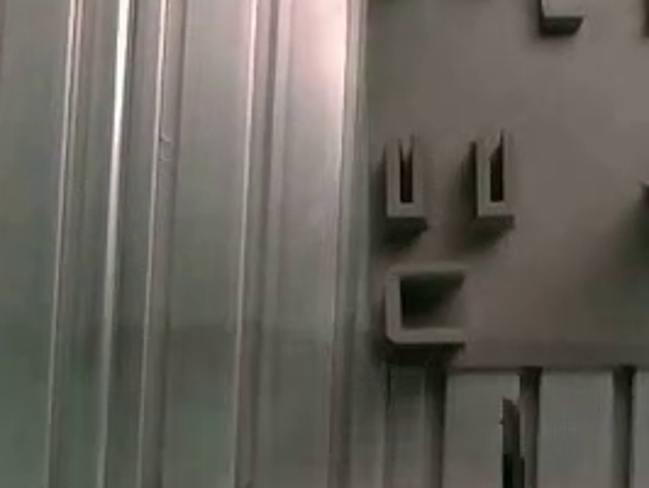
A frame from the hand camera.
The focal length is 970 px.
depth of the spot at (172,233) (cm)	42.6
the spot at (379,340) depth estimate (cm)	40.6
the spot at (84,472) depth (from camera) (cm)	41.7
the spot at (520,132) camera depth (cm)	40.5
